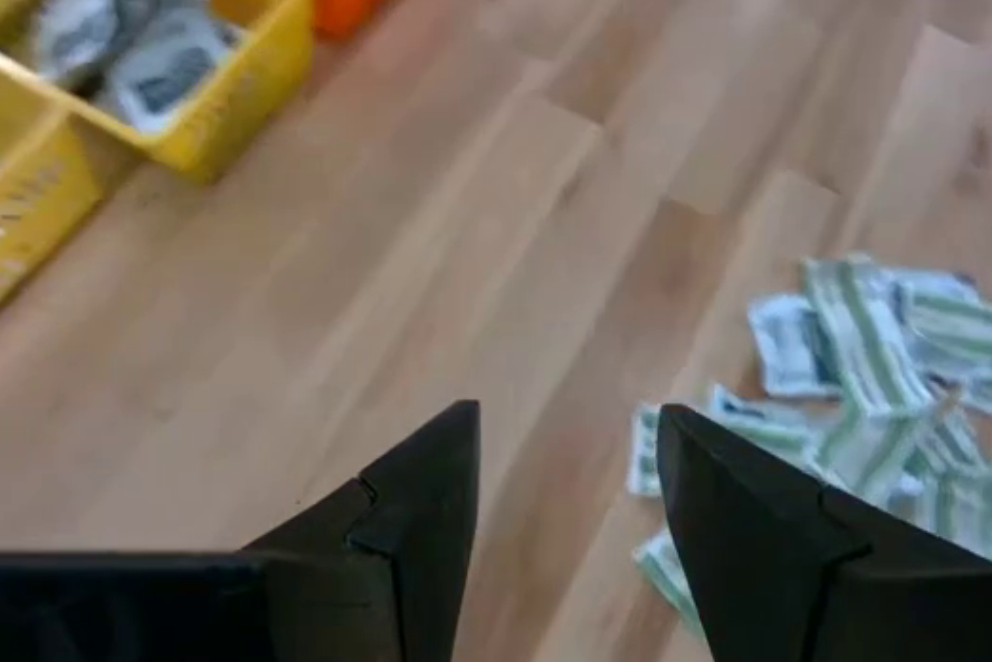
| fingertip plane to the green-striped packet near (848,284) | 18.9 cm. |
| the green-striped packet near (848,284) sideways correction | Right by 14.9 cm. |
